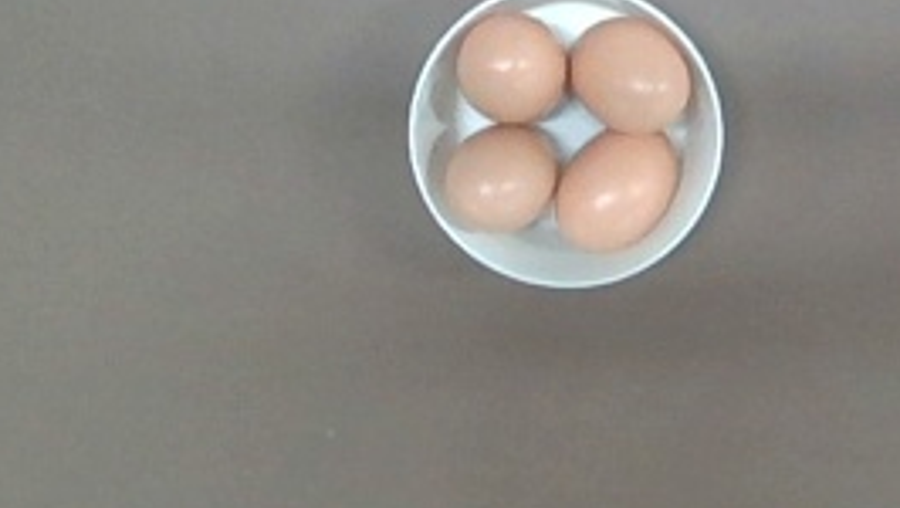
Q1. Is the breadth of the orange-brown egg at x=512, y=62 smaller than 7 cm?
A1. Yes.

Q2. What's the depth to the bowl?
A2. 51.5 cm.

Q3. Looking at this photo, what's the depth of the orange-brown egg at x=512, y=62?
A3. 48.4 cm.

